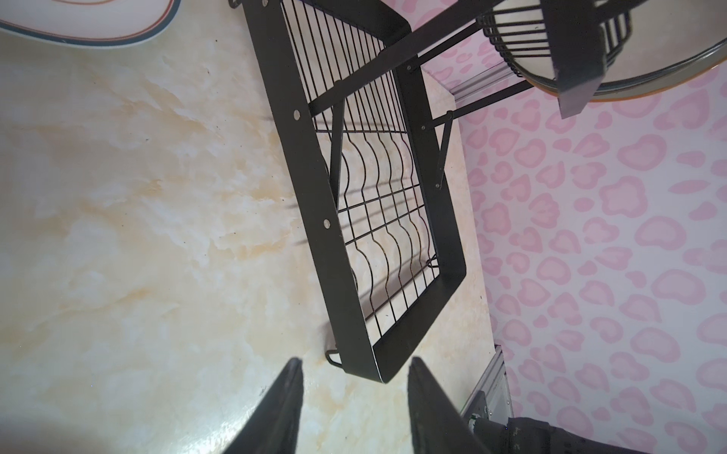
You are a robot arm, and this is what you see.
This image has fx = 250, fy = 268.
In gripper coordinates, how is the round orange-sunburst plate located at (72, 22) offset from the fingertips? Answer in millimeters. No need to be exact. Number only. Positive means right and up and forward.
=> (-188, 127, 153)
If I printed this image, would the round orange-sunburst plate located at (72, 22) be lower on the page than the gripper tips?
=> no
